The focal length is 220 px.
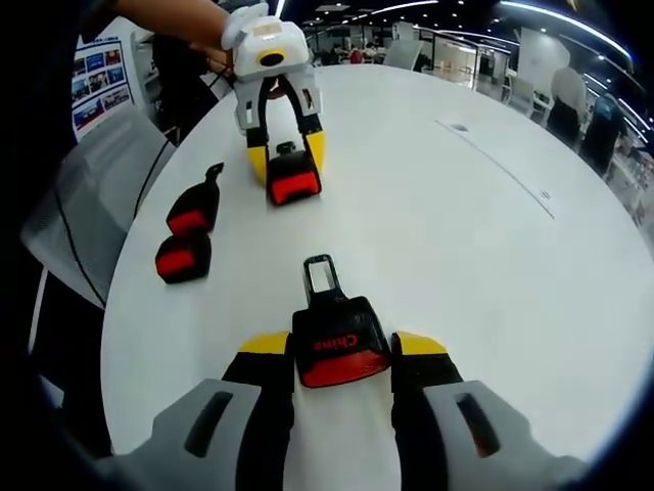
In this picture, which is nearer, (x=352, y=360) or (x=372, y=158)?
(x=352, y=360)

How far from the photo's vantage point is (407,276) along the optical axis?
0.152 meters

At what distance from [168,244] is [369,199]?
19.9 centimetres

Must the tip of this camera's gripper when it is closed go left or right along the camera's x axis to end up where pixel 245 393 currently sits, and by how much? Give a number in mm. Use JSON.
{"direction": "left", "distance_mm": 33}

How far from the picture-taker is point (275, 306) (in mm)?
145

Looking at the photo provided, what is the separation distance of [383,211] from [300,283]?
102mm

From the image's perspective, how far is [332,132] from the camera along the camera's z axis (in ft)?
1.094

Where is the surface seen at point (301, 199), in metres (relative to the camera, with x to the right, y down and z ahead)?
(-0.033, -0.042, 0.219)

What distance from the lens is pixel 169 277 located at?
0.149m

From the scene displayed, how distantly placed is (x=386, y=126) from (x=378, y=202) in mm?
220

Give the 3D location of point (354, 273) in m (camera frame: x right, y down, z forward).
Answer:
(0.015, 0.024, 0.159)

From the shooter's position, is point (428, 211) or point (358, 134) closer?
point (428, 211)

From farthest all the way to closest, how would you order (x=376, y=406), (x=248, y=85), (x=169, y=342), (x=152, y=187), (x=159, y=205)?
1. (x=152, y=187)
2. (x=159, y=205)
3. (x=248, y=85)
4. (x=169, y=342)
5. (x=376, y=406)

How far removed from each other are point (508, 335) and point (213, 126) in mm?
740

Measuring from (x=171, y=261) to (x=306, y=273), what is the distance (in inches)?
4.69

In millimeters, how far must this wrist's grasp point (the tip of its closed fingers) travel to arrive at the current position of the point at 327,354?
27

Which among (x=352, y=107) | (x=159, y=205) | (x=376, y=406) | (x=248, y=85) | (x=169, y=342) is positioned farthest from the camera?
(x=352, y=107)

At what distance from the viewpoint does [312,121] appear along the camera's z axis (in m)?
0.215

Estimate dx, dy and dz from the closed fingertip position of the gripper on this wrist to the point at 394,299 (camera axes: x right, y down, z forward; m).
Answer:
(0.038, -0.021, 0.017)

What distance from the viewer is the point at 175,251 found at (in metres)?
0.148

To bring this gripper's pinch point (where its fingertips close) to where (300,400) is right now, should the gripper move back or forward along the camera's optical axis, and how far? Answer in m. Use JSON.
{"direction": "back", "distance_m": 0.023}

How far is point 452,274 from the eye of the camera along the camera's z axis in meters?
0.149

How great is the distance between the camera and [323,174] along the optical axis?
24.7cm

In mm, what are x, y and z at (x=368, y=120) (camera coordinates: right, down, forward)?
(67, -233, 367)

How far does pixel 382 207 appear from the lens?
20.2 centimetres

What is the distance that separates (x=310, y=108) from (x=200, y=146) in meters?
0.339
